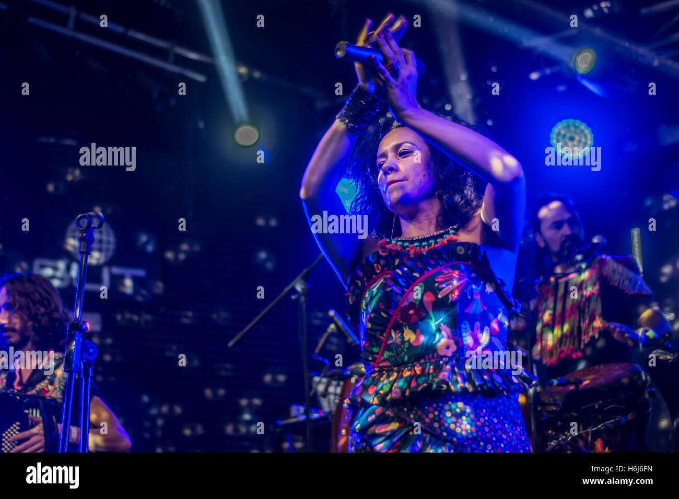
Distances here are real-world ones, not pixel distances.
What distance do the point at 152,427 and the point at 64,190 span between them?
2.18m

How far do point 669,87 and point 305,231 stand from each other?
343cm

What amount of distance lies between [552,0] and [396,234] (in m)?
4.10

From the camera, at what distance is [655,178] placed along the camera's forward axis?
19.9 feet

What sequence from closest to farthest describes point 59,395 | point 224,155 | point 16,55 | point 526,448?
point 526,448 → point 59,395 → point 16,55 → point 224,155

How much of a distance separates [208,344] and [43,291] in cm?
233

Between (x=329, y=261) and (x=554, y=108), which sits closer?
(x=329, y=261)

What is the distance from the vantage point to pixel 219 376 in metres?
6.68

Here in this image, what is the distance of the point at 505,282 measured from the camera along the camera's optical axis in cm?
185

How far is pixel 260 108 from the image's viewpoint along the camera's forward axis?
6973 millimetres

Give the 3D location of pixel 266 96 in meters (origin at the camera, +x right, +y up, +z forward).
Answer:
(-0.69, 1.44, 6.99)

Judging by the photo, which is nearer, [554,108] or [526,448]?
[526,448]

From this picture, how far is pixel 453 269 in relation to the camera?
181 centimetres

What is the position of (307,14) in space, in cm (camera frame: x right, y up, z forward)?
(-26, 189, 600)

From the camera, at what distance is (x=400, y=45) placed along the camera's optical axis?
230 inches

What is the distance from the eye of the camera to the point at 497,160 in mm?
1745

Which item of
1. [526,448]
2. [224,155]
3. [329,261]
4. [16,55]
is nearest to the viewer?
[526,448]

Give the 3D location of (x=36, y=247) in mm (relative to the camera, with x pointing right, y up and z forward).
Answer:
(-2511, 19, 6184)

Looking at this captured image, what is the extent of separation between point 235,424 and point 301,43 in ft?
11.1

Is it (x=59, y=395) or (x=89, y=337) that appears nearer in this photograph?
(x=59, y=395)

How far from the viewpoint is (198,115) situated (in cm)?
682

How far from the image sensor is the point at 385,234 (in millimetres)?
2180

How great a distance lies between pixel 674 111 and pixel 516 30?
141 cm
